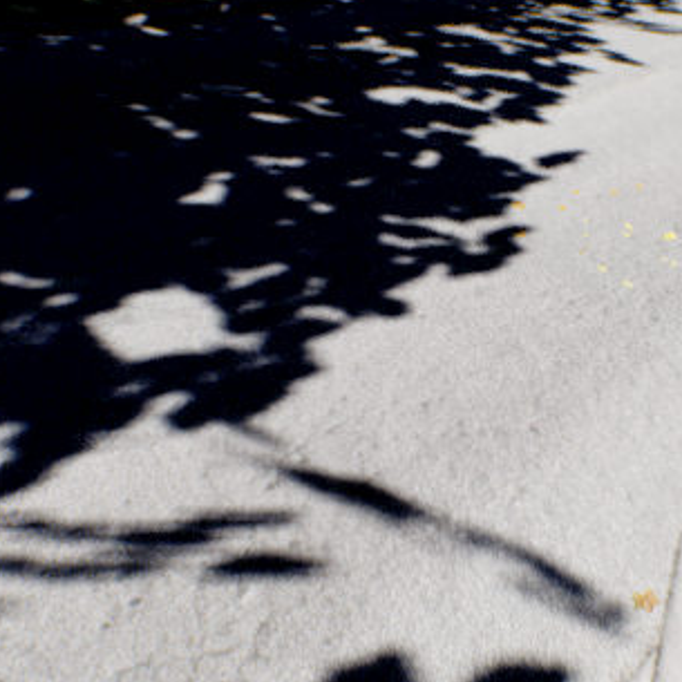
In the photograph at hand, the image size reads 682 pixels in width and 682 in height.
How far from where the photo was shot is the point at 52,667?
11.5 ft

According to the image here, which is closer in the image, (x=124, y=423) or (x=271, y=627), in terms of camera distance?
(x=271, y=627)

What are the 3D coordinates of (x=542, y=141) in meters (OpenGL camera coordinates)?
(2.13, 2.10, -7.25)

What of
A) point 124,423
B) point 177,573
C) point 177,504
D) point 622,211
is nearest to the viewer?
point 177,573

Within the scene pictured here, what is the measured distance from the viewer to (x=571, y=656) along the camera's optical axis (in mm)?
3301

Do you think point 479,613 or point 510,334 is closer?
point 479,613

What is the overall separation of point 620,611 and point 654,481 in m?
0.90

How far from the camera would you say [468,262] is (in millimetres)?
5685

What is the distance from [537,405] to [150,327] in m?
2.65

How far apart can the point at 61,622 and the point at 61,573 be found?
0.86ft

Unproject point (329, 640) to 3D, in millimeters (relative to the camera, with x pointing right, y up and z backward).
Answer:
(-26, -1406, -3473)

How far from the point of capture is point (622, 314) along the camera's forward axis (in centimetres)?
517

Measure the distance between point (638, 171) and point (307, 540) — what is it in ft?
16.8

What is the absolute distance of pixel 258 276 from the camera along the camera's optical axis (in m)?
5.59

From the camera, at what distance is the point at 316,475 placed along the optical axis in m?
4.19

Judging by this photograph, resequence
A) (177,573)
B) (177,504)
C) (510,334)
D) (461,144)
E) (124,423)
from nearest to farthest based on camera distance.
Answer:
(177,573) → (177,504) → (124,423) → (510,334) → (461,144)

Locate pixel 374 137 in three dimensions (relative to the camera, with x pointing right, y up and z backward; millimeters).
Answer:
(375, 2064, -7293)

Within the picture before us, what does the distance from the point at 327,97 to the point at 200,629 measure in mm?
5988

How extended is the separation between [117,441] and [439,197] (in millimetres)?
3456

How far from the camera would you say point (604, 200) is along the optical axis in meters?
6.38

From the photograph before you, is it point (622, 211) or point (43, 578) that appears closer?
point (43, 578)

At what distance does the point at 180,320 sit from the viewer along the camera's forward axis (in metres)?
5.22

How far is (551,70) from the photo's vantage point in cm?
870
